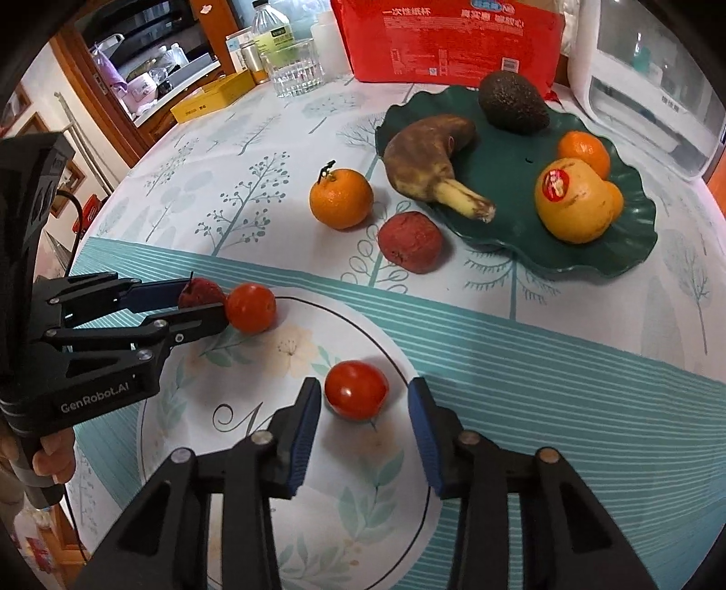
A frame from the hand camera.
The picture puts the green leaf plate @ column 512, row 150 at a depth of 18.1 cm.
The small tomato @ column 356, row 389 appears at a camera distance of 11.1 cm.
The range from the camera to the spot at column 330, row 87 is 30.7 cm.
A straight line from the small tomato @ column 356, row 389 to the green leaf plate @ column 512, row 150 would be 22.3 cm long.
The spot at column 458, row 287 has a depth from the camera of 14.7 cm.
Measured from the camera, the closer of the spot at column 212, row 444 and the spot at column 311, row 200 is the spot at column 212, row 444.
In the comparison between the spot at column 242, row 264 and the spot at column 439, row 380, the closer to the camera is the spot at column 439, row 380.
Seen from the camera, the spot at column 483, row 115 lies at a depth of 20.6 cm.
